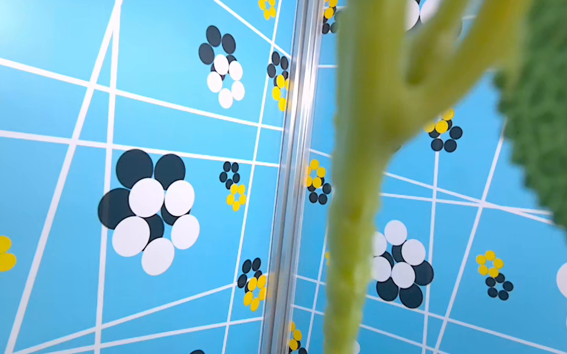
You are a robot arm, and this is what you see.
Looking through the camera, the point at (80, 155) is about 14.0 in away.
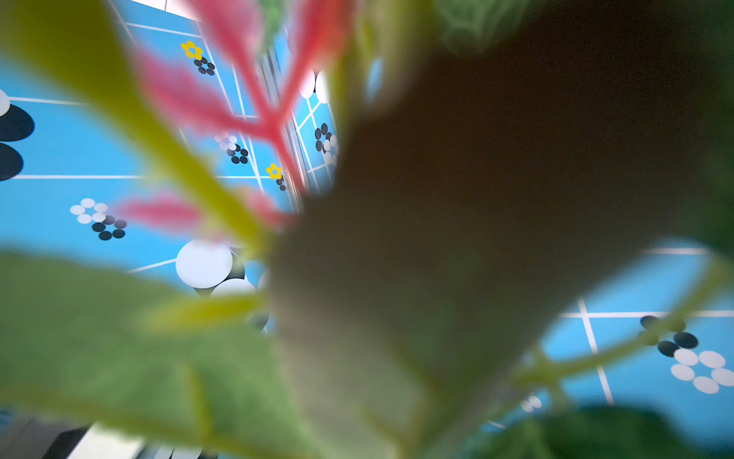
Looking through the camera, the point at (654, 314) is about 9.6 in away.
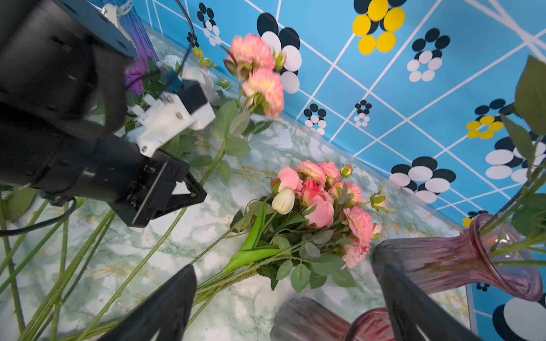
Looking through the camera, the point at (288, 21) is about 16.3 in away.
